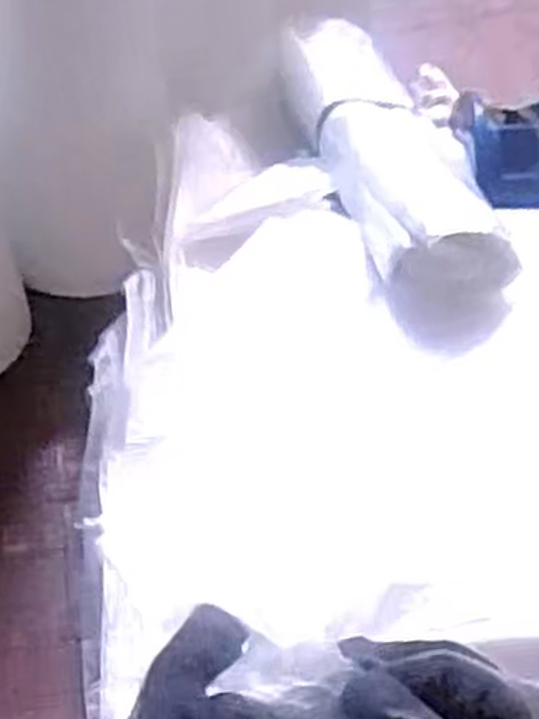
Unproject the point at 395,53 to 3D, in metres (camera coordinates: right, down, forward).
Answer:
(0.109, -0.261, 0.941)

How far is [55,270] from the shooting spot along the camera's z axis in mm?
663

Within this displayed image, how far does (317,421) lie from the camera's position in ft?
1.772

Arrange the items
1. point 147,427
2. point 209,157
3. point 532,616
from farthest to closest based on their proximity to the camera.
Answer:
point 209,157, point 147,427, point 532,616

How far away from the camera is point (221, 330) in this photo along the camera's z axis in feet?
1.870

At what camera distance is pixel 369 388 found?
1.827ft

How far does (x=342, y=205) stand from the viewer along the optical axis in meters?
0.657

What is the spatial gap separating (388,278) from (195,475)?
0.548ft

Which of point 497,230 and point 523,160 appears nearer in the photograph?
point 497,230

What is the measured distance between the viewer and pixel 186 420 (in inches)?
20.77

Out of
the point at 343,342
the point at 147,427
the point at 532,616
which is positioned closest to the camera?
the point at 532,616

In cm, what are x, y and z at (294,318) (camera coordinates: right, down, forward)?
(1.4, -2.2, 58.4)

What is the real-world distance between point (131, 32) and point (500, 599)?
0.390m

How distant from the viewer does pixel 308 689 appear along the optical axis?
35.1cm

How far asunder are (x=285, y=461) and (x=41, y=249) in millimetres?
236

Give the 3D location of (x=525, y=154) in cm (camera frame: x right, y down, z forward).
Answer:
(16.7, -13.1, 70.0)

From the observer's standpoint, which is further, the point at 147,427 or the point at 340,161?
the point at 340,161

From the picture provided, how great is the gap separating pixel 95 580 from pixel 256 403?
0.135 m

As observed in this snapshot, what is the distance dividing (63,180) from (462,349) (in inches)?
10.45

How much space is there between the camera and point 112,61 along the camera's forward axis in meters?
0.622

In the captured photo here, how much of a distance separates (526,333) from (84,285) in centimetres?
28.1

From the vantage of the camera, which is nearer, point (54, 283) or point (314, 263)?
point (314, 263)

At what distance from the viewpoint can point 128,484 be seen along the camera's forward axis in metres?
0.498
